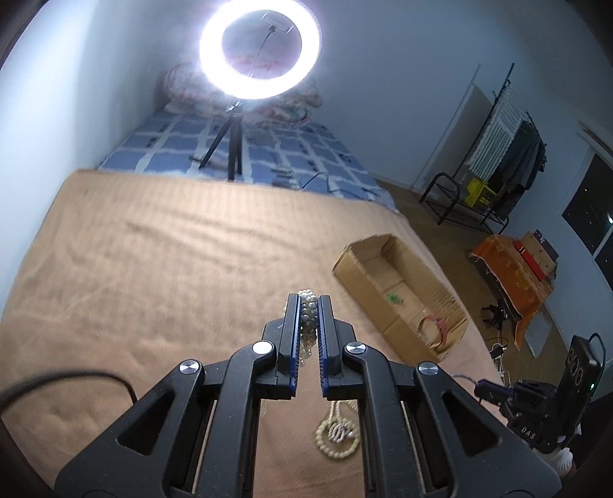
Measured from the camera, pixel (415, 81) is 1.41 meters away.
Measured from the camera, pixel (464, 237) is 1.87 meters away.
Measured from the camera, pixel (367, 217) is 0.65 meters away.
